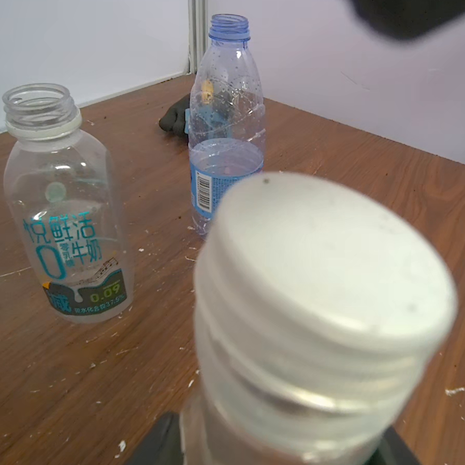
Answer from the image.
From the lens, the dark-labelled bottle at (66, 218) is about 9 inches away.
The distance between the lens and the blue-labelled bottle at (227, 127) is 11 inches.
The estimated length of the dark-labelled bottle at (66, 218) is 6 inches.
